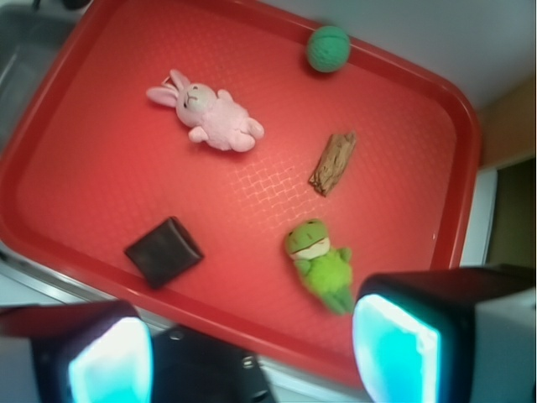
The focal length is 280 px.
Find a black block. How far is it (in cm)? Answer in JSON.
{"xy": [164, 250], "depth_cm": 23.4}
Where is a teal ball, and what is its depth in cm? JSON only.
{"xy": [326, 48], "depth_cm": 26.8}
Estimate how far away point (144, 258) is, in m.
0.233
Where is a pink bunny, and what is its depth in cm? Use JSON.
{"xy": [210, 112], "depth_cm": 25.4}
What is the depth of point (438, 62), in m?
0.281
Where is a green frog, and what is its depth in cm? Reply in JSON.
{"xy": [321, 262], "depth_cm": 23.8}
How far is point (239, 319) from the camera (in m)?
0.246
